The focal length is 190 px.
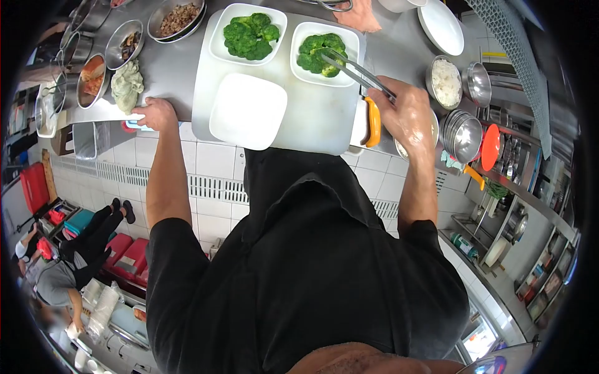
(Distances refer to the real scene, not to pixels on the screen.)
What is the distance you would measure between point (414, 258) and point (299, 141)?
1.110ft

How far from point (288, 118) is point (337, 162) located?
156 millimetres

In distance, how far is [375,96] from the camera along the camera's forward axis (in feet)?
0.82

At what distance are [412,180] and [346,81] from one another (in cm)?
27.2

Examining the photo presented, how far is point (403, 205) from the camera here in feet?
1.05

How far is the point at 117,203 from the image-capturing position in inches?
51.05

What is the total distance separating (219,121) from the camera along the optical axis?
14.64 inches

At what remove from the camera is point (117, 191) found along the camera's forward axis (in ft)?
4.25

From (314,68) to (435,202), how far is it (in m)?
0.36

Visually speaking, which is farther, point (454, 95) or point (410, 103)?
point (454, 95)

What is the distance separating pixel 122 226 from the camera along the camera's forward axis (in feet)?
4.62

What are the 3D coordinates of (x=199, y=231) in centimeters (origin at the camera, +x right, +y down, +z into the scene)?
(-85.0, 41.7, 154.8)

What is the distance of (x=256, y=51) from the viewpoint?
1.052 feet

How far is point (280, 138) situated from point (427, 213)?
1.153 ft

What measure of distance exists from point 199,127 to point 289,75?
9.48 inches

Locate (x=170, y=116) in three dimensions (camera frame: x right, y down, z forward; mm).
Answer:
(-292, -162, 363)

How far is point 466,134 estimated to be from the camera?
0.42m

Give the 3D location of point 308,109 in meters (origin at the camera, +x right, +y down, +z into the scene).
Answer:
(0.032, -0.174, 0.414)

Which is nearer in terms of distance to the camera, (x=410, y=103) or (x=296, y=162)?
(x=410, y=103)

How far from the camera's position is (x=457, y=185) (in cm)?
175.2
